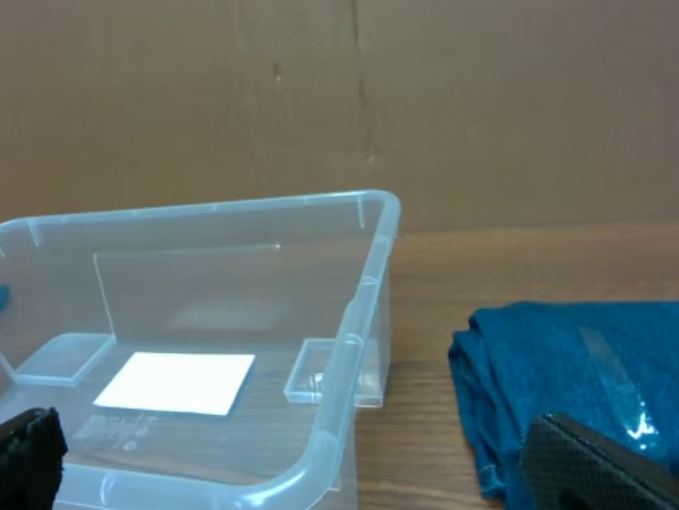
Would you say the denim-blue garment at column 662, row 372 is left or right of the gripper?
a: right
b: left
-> a
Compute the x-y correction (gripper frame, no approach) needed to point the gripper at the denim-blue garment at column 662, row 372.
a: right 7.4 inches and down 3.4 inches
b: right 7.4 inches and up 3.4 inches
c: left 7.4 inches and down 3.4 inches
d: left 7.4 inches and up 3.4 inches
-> a
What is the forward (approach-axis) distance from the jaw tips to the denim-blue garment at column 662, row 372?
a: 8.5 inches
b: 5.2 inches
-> b
